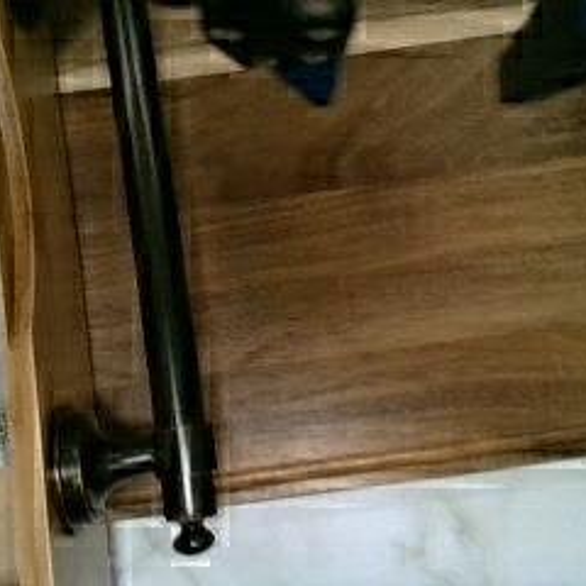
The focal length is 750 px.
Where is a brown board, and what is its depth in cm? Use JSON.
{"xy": [423, 294], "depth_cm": 38.1}
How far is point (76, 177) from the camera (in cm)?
39.5
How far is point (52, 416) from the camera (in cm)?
29.7
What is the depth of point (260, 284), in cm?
38.4
